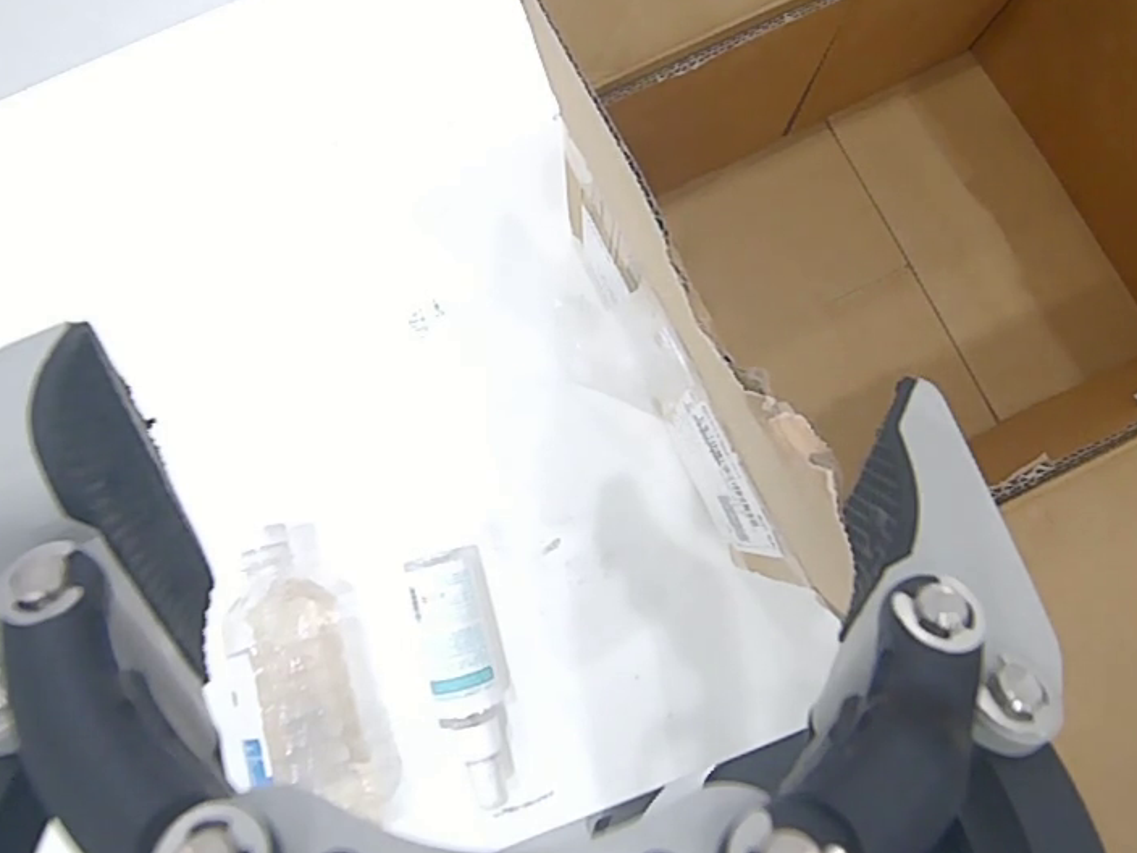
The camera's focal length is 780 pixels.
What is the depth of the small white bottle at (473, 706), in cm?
43.3
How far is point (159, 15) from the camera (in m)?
1.178
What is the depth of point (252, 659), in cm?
42.9
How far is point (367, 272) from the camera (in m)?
0.517
